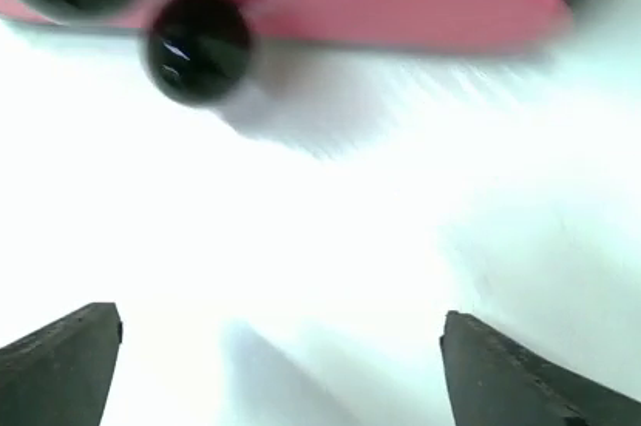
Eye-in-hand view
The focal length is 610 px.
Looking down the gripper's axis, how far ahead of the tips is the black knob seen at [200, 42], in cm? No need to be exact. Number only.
6
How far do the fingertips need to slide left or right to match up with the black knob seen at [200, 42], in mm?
left 20
